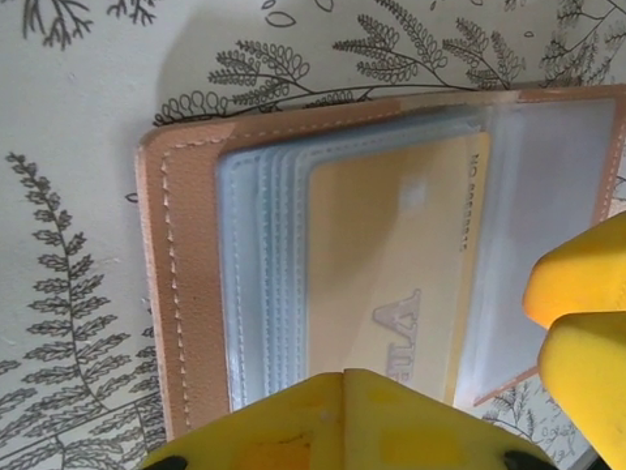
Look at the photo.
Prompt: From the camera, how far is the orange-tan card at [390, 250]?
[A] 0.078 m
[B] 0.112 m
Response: B

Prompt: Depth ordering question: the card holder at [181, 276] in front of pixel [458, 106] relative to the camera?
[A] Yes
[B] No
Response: A

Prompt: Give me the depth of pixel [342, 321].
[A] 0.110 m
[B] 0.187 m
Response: A

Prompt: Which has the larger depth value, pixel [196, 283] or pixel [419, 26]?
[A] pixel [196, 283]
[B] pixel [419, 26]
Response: B

